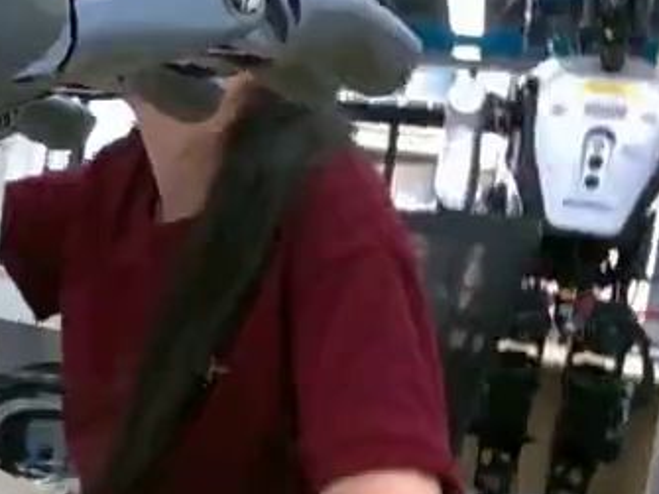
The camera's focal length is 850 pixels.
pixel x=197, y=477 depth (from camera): 65.1 centimetres
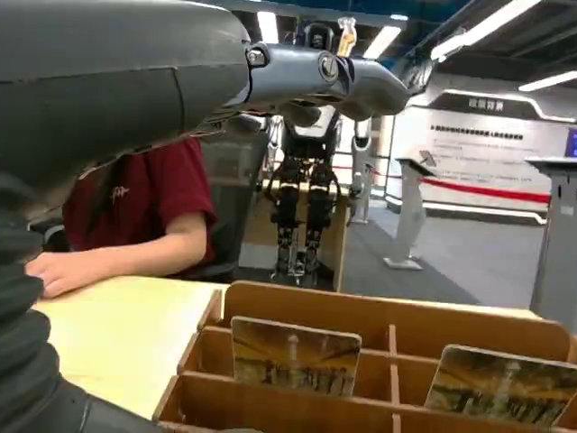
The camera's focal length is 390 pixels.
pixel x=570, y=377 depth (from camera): 15.5 centimetres
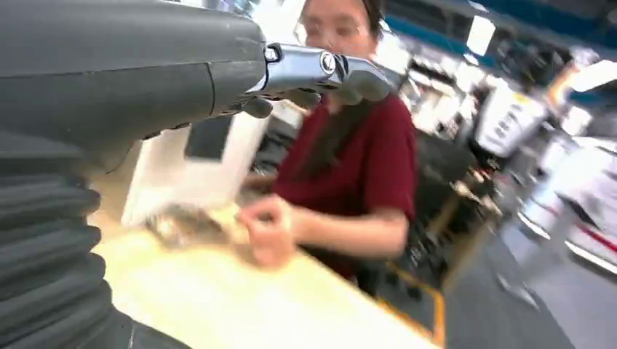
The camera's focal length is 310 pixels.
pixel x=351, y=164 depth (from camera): 62.3 centimetres
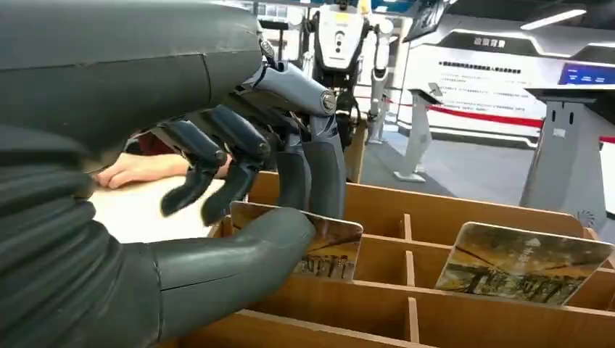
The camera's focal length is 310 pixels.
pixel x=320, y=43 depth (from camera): 193.4 centimetres
